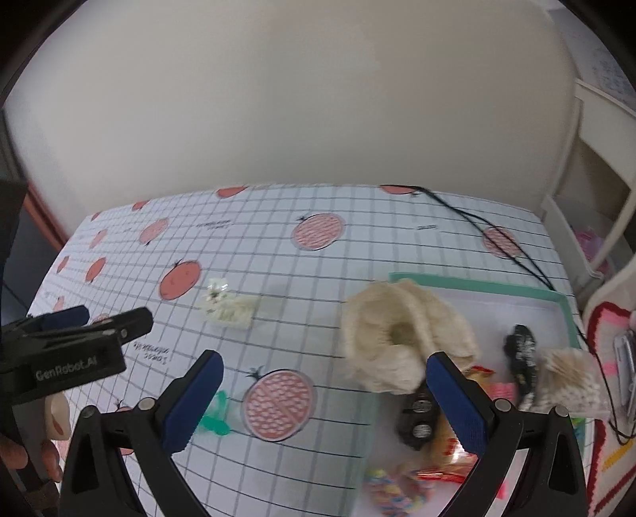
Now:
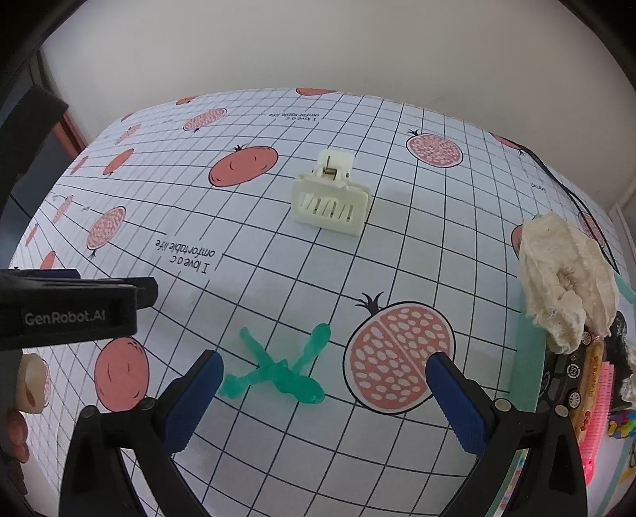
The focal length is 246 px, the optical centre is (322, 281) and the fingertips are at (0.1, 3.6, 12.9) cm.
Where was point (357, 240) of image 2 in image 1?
[247, 332]
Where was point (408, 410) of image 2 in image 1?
[284, 439]
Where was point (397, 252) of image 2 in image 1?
[273, 336]
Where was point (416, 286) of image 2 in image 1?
[285, 358]
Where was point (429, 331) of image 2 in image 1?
[294, 387]
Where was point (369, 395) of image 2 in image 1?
[258, 430]
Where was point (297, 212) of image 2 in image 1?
[211, 319]
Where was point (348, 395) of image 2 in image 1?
[245, 430]
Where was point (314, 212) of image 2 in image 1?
[219, 319]
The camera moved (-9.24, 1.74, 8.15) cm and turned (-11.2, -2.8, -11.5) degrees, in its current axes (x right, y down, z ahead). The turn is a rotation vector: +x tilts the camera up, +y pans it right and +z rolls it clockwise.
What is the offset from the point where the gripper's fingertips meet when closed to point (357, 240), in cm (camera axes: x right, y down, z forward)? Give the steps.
Match in image 1: (247, 332)
Lens distortion: small
With the camera's turn undone = (247, 332) rotated by (11.2, 2.8, 11.5) degrees = (257, 269)
Shift in x = 257 − 357 = -100 px
Pixels from centre = 257 − 322 = -65 px
Depth = (focal length × move right − pixels from centre × move ahead) / shift = (246 × (-9.24) − (-65) × 8.15) / (-100) = (-2273.04 − (-529.75)) / (-100) = -1743.29 / (-100) = 17.4 cm
Right of the camera = (x − centre x) × depth / focal length = (357 − 322) × 17.4 / 246 = 2.5 cm
Down from the camera = (y − centre y) × depth / focal length = (240 − 281) × 17.4 / 246 = -2.9 cm
From the fingertips = (right, down, depth) − fingertips = (2.5, -2.9, 17.4) − (0.1, 3.6, 12.9) = (2.4, -6.5, 4.5) cm
If I closed now, would that point be between the fingertips? no
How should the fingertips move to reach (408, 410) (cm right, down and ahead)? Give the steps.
Match in image 1: (284, 439)
Lens distortion: too large to triangulate
Depth ≈ 11.6 cm
Right of the camera ≈ 4.7 cm
Down from the camera ≈ 7.1 cm
From the fingertips = (right, down, depth) − fingertips = (4.7, 7.1, 11.6) − (0.1, 3.6, 12.9) = (4.6, 3.5, -1.3) cm
If I closed now, would that point be between the fingertips? no
